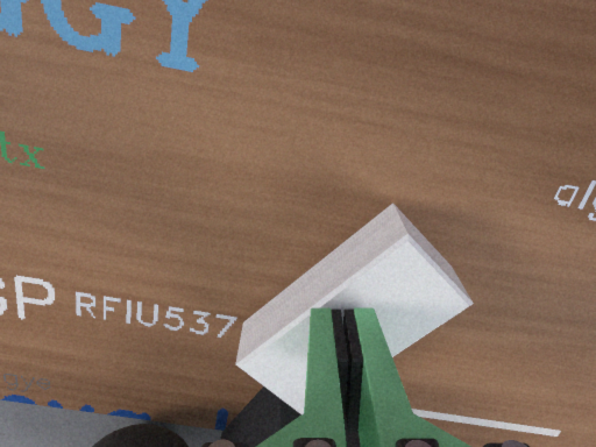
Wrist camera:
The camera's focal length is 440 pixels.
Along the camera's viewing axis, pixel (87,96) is 11.0 centimetres out.
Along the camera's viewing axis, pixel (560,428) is 16.0 centimetres out.
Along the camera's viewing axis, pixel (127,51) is 10.5 centimetres out.
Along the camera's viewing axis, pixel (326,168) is 11.7 centimetres out.
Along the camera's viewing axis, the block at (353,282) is 10.9 centimetres out.
